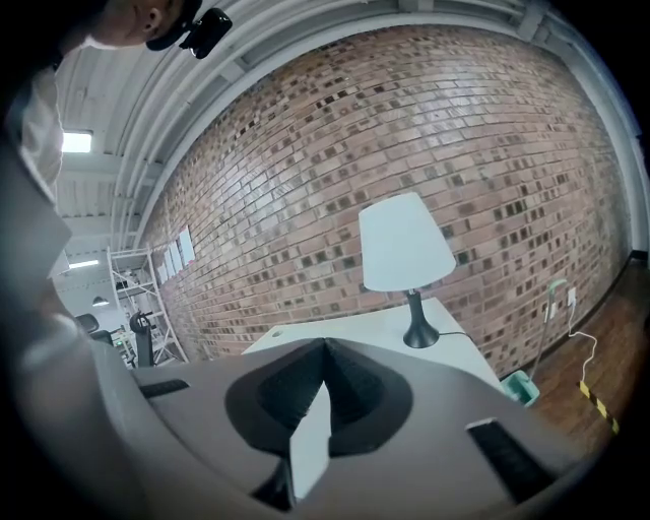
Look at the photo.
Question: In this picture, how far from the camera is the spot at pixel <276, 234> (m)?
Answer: Somewhere near 0.705 m.

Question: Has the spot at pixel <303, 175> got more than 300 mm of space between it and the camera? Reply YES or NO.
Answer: YES

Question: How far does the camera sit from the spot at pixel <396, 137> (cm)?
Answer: Its depth is about 48.2 cm.

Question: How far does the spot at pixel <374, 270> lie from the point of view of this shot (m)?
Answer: Approximately 0.291 m.

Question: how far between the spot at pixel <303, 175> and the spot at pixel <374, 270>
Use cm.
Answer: It comes to 55.0 cm.

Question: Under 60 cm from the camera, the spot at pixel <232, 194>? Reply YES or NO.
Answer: NO

